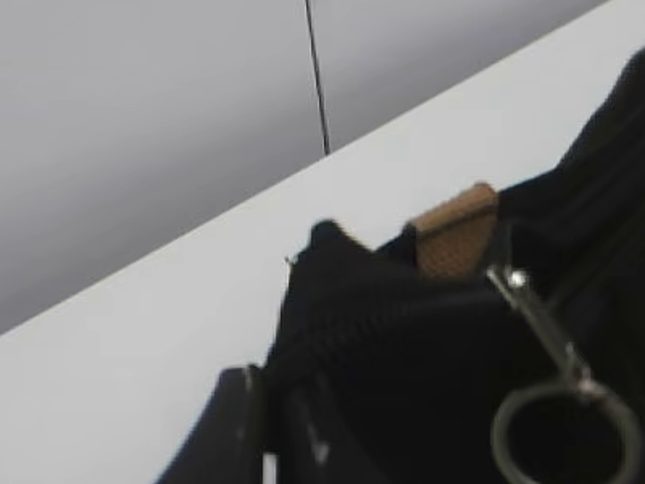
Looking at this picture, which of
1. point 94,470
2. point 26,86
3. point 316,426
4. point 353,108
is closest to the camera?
point 316,426

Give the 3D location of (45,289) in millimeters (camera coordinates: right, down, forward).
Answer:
(-210, 36, 590)

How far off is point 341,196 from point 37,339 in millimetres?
224

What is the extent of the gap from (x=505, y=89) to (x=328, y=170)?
0.552 feet

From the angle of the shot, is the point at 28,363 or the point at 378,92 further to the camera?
the point at 378,92

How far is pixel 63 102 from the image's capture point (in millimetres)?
532

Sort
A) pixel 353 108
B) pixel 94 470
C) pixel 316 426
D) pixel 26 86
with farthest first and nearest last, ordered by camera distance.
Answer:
1. pixel 353 108
2. pixel 26 86
3. pixel 94 470
4. pixel 316 426

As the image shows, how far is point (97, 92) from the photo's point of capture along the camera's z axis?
545 mm

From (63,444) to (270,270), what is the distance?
6.44 inches

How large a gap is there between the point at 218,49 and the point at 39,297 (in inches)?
9.16

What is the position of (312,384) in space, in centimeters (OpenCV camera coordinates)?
(-0.2, 2.0, 11.1)

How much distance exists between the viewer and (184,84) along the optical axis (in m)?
0.587

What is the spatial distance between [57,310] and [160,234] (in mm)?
158

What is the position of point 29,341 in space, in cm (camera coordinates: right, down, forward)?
(-17.7, 6.0, 47.0)

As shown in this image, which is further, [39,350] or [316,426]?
[39,350]

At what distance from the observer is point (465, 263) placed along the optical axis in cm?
23.2

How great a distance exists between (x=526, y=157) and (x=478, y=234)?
354 millimetres

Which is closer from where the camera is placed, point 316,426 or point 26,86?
point 316,426

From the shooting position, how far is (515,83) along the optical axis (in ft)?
2.134

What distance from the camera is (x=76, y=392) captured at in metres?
0.432

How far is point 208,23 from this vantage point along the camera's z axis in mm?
576

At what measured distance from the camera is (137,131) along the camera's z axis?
579mm

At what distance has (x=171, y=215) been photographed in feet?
2.084
